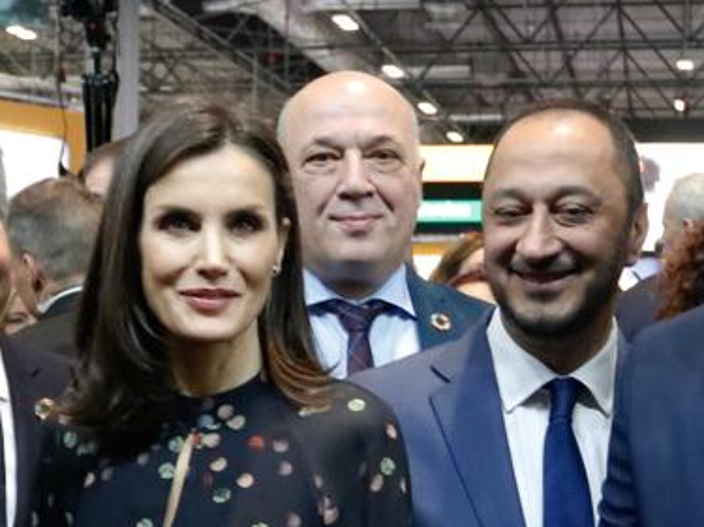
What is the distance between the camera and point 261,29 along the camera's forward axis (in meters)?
23.2

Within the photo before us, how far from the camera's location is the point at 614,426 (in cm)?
262

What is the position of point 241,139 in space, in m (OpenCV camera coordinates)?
(-0.15, -0.16, 2.44)

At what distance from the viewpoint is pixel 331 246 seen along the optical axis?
368 centimetres

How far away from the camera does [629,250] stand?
2982 millimetres

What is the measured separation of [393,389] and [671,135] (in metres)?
22.9

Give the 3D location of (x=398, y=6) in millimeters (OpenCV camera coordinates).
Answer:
(528, -2957, 21169)

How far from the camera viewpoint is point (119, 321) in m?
2.40

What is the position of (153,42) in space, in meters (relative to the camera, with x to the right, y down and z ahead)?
(-2.69, -2.99, 24.57)

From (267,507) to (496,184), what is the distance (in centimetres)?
83

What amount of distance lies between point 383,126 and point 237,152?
1303 mm

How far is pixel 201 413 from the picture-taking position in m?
2.39

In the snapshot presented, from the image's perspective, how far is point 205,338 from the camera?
2.35 meters

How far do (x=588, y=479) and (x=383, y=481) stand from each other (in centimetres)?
50

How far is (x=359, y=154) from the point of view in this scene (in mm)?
3690

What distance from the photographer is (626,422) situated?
8.47 feet
